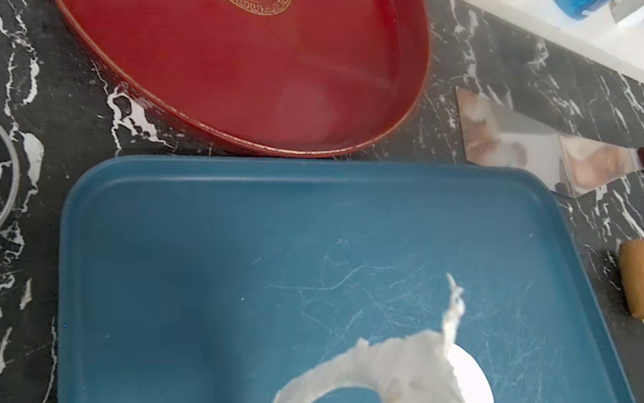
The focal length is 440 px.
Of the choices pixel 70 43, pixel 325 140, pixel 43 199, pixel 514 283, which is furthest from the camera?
pixel 514 283

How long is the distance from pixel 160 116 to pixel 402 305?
7.25 inches

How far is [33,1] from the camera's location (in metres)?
0.232

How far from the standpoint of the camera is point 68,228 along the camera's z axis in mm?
196

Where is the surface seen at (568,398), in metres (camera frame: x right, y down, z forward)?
(0.168, 0.127, 0.336)

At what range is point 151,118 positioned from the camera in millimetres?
248

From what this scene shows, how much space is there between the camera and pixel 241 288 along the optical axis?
0.238m

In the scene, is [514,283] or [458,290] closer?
[458,290]

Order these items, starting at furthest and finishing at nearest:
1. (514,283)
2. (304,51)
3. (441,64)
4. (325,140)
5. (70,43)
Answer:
(441,64) → (514,283) → (304,51) → (325,140) → (70,43)

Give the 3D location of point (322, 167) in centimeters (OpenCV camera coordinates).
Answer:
(-0.2, -2.1, 28.5)

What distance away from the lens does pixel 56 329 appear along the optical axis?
19.0 centimetres

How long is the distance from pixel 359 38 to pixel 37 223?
26.9 centimetres

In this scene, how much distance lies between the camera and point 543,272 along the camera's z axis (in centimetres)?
37.3

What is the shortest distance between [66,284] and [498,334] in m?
0.274

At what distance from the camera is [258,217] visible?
0.257 meters

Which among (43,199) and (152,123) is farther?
(152,123)

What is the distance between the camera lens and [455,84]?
0.413m

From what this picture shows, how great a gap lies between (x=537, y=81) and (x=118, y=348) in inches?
18.50

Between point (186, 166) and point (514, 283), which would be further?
point (514, 283)

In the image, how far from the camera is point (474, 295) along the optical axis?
32.4 centimetres

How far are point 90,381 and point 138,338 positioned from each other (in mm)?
26

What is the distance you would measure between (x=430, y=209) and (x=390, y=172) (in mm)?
41

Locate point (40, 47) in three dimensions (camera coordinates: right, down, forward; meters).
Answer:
(-0.157, -0.081, 0.226)
